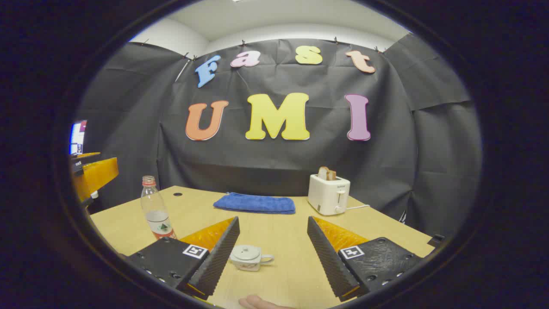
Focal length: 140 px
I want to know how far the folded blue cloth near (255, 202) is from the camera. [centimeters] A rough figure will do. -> Maybe 61 centimeters.
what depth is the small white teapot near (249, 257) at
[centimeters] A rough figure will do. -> Looks like 19 centimeters.
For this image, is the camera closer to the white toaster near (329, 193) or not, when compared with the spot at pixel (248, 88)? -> Yes
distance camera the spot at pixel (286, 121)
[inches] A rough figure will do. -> Depth: 32 inches.
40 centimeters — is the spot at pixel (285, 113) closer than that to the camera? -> No
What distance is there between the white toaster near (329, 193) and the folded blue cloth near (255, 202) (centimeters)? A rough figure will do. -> Straight line: 33 centimeters.
